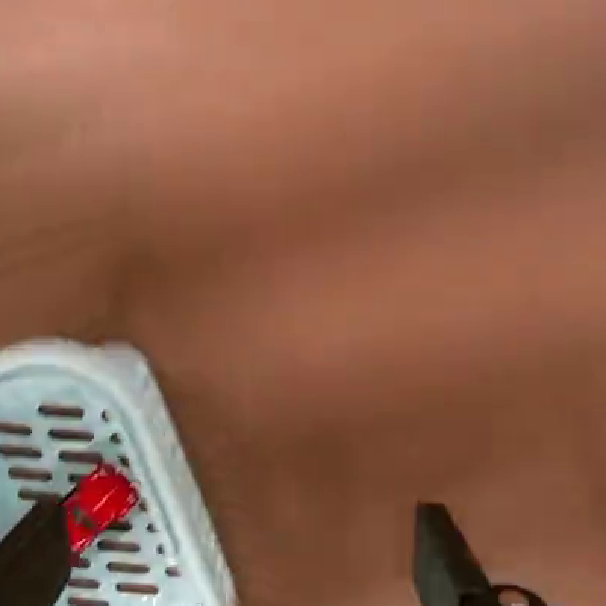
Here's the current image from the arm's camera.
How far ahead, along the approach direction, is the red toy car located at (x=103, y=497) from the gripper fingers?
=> 11.9 inches.
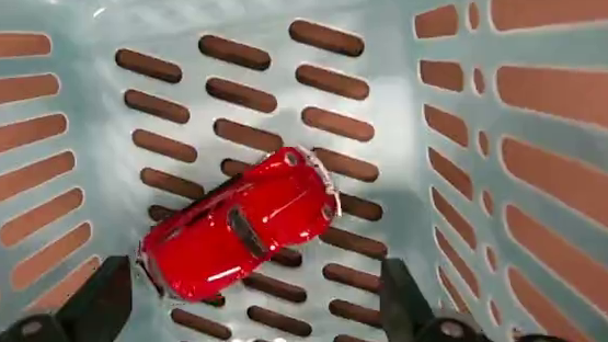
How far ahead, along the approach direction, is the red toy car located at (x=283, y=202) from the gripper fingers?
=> 1.9 inches.
